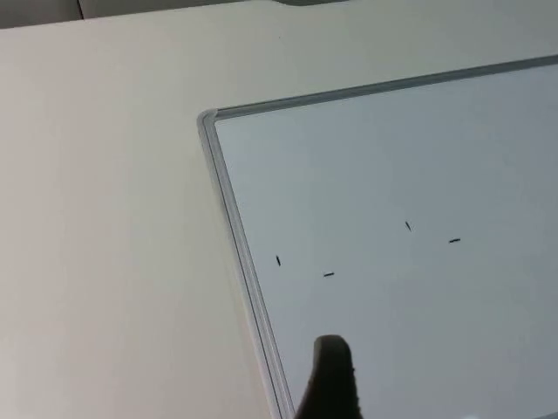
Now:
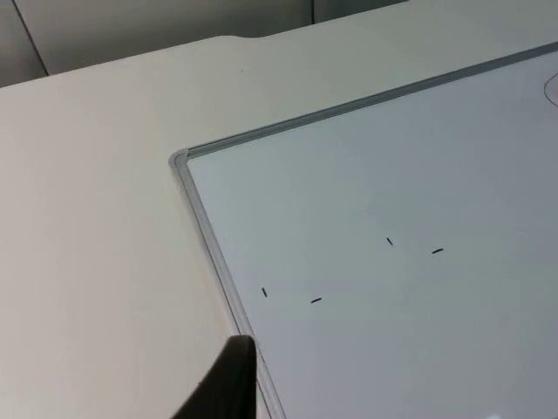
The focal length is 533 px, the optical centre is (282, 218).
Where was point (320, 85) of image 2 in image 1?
[355, 61]
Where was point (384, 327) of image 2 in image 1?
[393, 309]
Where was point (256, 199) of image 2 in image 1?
[279, 168]
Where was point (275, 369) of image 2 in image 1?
[282, 336]
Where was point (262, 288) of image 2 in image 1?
[277, 256]
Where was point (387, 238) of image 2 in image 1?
[406, 223]
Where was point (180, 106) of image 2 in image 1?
[213, 66]
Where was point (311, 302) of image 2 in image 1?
[324, 276]
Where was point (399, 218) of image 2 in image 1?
[420, 204]
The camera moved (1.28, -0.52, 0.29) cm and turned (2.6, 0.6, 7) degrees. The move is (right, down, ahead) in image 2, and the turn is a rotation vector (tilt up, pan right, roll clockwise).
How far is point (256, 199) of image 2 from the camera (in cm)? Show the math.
Match in image 1: (279, 168)
Lens distortion: small
Without the rotation = (279, 168) rotated by (-2.6, -0.6, -7) degrees = (269, 193)
Shift in x = 269 − 256 = 13 px
Pixels from centre = 269 − 282 = -13 px
Depth = (focal length × move right − pixels from centre × move ahead) ÷ shift = (533 × 1.28 − (-13) × 0.29) ÷ 13 = (682.24 − (-3.77)) ÷ 13 = 686.01 ÷ 13 = 52.8 cm
